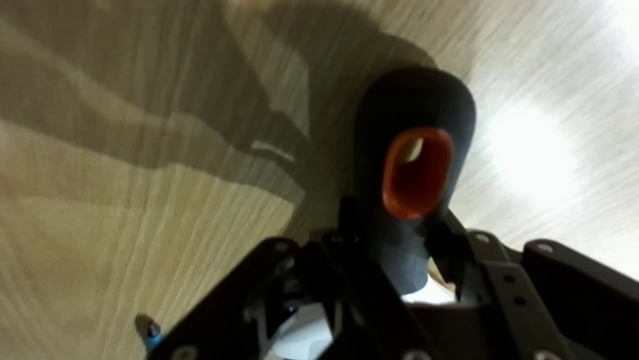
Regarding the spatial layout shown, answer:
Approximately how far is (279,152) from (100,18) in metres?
0.072

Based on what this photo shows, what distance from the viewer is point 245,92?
127 millimetres

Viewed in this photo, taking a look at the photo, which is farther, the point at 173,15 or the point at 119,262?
the point at 119,262

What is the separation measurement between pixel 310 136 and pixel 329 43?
0.038m

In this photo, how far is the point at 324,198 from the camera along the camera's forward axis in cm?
17.0

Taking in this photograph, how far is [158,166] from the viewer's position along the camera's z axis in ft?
0.502

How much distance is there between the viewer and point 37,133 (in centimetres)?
13.9

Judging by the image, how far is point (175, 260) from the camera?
0.693 ft

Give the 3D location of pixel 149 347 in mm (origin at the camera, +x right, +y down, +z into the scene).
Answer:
(-141, 135, 299)

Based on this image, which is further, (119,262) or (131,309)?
(131,309)

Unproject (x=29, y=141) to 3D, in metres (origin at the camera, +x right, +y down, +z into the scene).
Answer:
(-0.114, -0.015, 0.142)

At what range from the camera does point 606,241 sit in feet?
0.659

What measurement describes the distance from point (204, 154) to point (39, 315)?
226 millimetres

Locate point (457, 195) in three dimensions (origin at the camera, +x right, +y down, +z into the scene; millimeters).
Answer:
(62, 6, 169)

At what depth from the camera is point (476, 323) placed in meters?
0.090

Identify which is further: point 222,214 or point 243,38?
point 222,214

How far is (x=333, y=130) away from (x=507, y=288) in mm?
79

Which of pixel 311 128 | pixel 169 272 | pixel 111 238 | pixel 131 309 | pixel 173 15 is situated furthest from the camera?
pixel 131 309

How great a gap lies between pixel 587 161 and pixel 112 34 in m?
0.184

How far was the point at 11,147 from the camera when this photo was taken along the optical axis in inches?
5.68

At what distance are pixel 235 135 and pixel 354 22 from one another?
0.201ft

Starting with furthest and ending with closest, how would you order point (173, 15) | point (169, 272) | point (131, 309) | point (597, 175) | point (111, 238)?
point (131, 309) > point (169, 272) > point (111, 238) > point (597, 175) > point (173, 15)

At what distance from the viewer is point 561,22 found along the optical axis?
0.365 ft
